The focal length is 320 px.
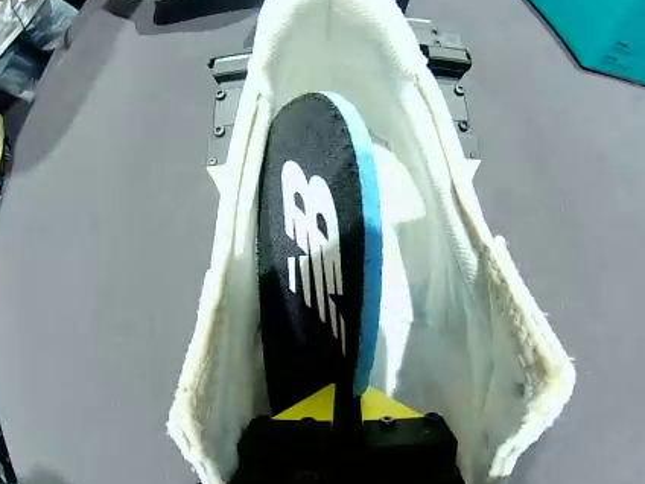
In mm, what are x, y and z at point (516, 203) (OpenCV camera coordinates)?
(117, -26, 171)

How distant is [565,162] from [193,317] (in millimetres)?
262

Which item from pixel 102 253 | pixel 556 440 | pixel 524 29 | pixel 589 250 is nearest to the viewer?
pixel 556 440

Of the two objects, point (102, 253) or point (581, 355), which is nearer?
point (581, 355)

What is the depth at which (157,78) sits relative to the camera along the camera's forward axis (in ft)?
0.740

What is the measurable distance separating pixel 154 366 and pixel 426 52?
224 mm

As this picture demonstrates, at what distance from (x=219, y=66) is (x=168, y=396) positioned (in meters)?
0.182

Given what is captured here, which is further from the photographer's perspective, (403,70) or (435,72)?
(435,72)

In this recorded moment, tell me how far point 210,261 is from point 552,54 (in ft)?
1.109

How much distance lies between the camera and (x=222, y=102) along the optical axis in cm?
14.5

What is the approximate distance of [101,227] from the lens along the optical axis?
0.622ft

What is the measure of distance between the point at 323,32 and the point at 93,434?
25.7cm

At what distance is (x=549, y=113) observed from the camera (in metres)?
0.188

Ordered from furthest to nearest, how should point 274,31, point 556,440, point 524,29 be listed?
point 524,29 → point 556,440 → point 274,31

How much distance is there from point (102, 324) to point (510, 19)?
43.0cm

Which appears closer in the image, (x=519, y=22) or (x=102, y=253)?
(x=102, y=253)

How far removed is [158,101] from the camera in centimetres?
21.6

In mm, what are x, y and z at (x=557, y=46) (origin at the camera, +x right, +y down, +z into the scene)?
(224, -203, 212)

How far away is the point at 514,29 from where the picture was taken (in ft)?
0.715

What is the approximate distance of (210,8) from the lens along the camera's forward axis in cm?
24.5

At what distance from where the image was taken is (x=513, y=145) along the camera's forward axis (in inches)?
7.16

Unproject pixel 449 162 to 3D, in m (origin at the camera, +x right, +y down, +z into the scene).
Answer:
(0.035, -0.023, 0.084)

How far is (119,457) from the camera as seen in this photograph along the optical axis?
14.5 cm
